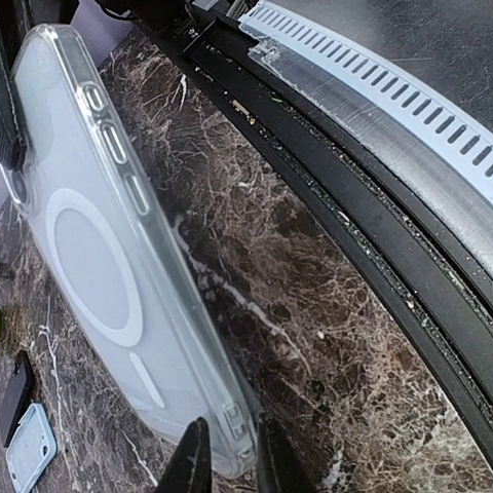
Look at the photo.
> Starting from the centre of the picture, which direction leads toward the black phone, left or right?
Left
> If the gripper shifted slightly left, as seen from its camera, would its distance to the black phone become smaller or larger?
Smaller
